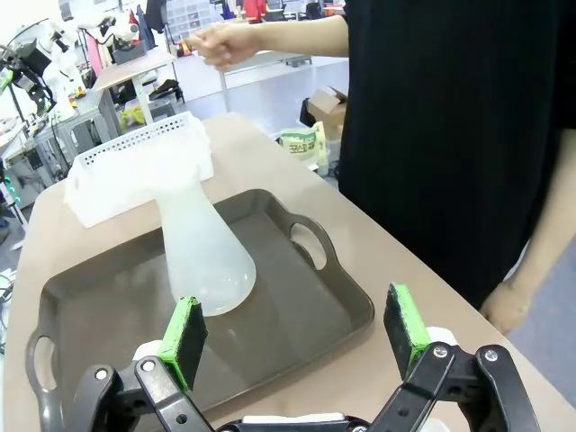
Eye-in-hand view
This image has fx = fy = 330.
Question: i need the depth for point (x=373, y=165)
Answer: About 0.454 meters.

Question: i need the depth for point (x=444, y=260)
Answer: About 0.426 meters.

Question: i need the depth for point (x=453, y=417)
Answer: About 0.234 meters.

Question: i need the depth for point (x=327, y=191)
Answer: About 0.511 meters.

